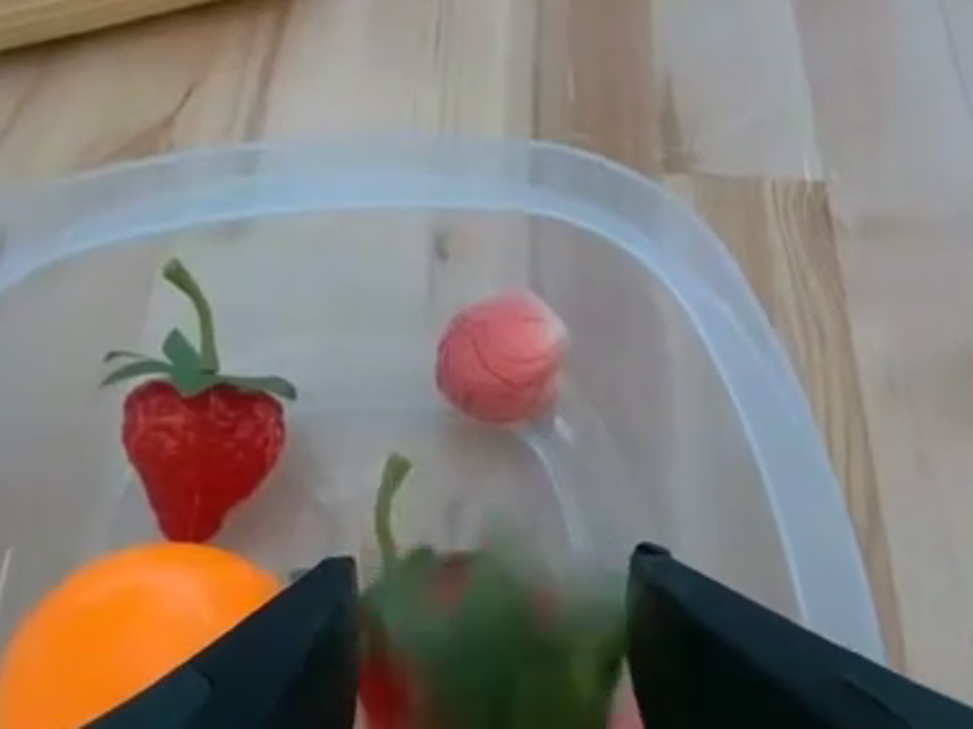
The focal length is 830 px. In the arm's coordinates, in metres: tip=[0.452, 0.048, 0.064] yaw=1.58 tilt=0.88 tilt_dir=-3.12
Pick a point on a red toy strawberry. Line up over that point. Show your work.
Red toy strawberry: pixel (204, 422)
Spot straight below the gripper: (469, 705)
Gap right in the image ≈ -0.049 m
Gap up in the image ≈ 0.044 m
Image right, in the arm's axes = (cos(yaw), sin(yaw)) = (cos(1.58), sin(1.58)) = (-0.009, 1.000)
Image up, in the arm's axes = (-sin(yaw), cos(yaw)) = (-1.000, -0.009)
Move = gap right × image right + gap up × image up = -0.049 × (-0.009, 1.000) + 0.044 × (-1.000, -0.009) = (-0.044, -0.049) m
Target = tip + move = (0.452, 0.048) + (-0.044, -0.049) = (0.408, -0.001) m
Distance to move = √((-0.044)² + (-0.049)²) = 0.066 m
Already lined up (within 0.02 m)? 0.066 ≥ 0.02, so no
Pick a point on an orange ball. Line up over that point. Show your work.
Orange ball: pixel (152, 601)
Spot straight below the gripper: (469, 705)
Gap right in the image ≈ -0.048 m
Gap up in the image ≈ 0.003 m
Image right, in the arm's axes = (cos(yaw), sin(yaw)) = (cos(1.58), sin(1.58)) = (-0.009, 1.000)
Image up, in the arm's axes = (-sin(yaw), cos(yaw)) = (-1.000, -0.009)
Move = gap right × image right + gap up × image up = -0.048 × (-0.009, 1.000) + 0.003 × (-1.000, -0.009) = (-0.003, -0.048) m
Target = tip + move = (0.452, 0.048) + (-0.003, -0.048) = (0.449, 0.000) m
Distance to move = √((-0.003)² + (-0.048)²) = 0.048 m
Already lined up (within 0.02 m)? 0.048 ≥ 0.02, so no
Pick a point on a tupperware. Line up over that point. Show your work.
Tupperware: pixel (340, 240)
Spot straight below the gripper: (469, 705)
Gap right in the image ≈ -0.029 m
Gap up in the image ≈ 0.119 m
Image right, in the arm's axes = (cos(yaw), sin(yaw)) = (cos(1.58), sin(1.58)) = (-0.009, 1.000)
Image up, in the arm's axes = (-sin(yaw), cos(yaw)) = (-1.000, -0.009)
Move = gap right × image right + gap up × image up = -0.029 × (-0.009, 1.000) + 0.119 × (-1.000, -0.009) = (-0.119, -0.030) m
Target = tip + move = (0.452, 0.048) + (-0.119, -0.030) = (0.333, 0.018) m
Distance to move = √((-0.119)² + (-0.030)²) = 0.123 m
Already lined up (within 0.02 m)? 0.123 ≥ 0.02, so no
